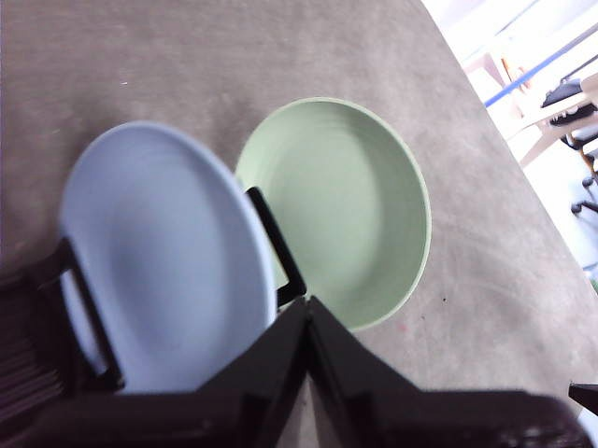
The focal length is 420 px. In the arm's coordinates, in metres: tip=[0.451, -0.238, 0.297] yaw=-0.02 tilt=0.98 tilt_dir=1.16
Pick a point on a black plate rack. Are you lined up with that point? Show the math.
Black plate rack: at (278, 242)
Spot straight below the gripper: (133, 415)
Error right in the image ≈ 0.084 m
Error up in the image ≈ 0.140 m
Image right, in the arm's axes = (cos(yaw), sin(yaw)) = (cos(-0.02), sin(-0.02)) = (1.000, -0.020)
Image up, in the arm's axes = (-sin(yaw), cos(yaw)) = (0.020, 1.000)
Move = error right · image right + error up · image up = 0.084 · (1.000, -0.020) + 0.140 · (0.020, 1.000) = (0.087, 0.138) m
Target = tip + move = (0.451, -0.238) + (0.087, 0.138) = (0.538, -0.100) m
Distance to move = √(0.087² + 0.138²) = 0.163 m
Lined up (within 0.02 m)? 0.163 ≥ 0.02, so no
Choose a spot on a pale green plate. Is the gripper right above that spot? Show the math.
Pale green plate: at (346, 210)
Spot straight below the gripper: (133, 415)
Error right in the image ≈ 0.127 m
Error up in the image ≈ 0.160 m
Image right, in the arm's axes = (cos(yaw), sin(yaw)) = (cos(-0.02), sin(-0.02)) = (1.000, -0.020)
Image up, in the arm's axes = (-sin(yaw), cos(yaw)) = (0.020, 1.000)
Move = error right · image right + error up · image up = 0.127 · (1.000, -0.020) + 0.160 · (0.020, 1.000) = (0.130, 0.157) m
Target = tip + move = (0.451, -0.238) + (0.130, 0.157) = (0.581, -0.081) m
Distance to move = √(0.130² + 0.157²) = 0.204 m
Lined up (within 0.02 m)? 0.204 ≥ 0.02, so no
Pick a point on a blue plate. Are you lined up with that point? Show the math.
Blue plate: at (160, 253)
Spot straight below the gripper: (133, 415)
Error right in the image ≈ -0.018 m, ignoring height (the point only appears right of the landing spot because of the viewpoint)
Error up in the image ≈ 0.097 m
Image right, in the arm's axes = (cos(yaw), sin(yaw)) = (cos(-0.02), sin(-0.02)) = (1.000, -0.020)
Image up, in the arm's axes = (-sin(yaw), cos(yaw)) = (0.020, 1.000)
Move = error right · image right + error up · image up = -0.018 · (1.000, -0.020) + 0.097 · (0.020, 1.000) = (-0.016, 0.097) m
Target = tip + move = (0.451, -0.238) + (-0.016, 0.097) = (0.435, -0.141) m
Distance to move = √((-0.016)² + 0.097²) = 0.098 m
Lined up (within 0.02 m)? 0.098 ≥ 0.02, so no
